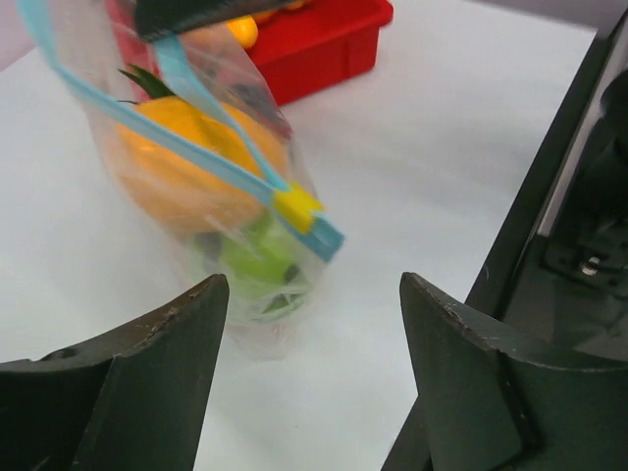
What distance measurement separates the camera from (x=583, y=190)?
1.147 feet

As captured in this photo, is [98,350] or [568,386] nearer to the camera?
[568,386]

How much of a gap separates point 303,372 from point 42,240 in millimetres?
321

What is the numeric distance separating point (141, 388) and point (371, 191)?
0.342 meters

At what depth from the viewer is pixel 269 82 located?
17.19 inches

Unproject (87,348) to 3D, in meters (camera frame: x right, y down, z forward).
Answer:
(-0.047, 0.023, 0.078)

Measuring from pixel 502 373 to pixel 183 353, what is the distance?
0.078 metres

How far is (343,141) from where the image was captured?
1.425ft

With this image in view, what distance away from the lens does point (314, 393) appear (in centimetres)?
31.2

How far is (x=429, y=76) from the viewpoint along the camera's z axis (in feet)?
1.549

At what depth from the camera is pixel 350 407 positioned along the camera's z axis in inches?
11.99

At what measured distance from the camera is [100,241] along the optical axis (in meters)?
0.403

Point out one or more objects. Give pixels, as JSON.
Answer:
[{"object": "orange pineapple", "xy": [187, 172]}, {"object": "yellow slider", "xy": [298, 208]}]

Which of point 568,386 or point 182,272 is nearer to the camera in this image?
point 568,386

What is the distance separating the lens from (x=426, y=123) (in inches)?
17.13

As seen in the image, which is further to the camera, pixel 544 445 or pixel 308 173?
pixel 308 173

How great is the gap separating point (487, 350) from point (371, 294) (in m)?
0.270

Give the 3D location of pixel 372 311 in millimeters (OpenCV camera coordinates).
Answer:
(49, 64, 339)
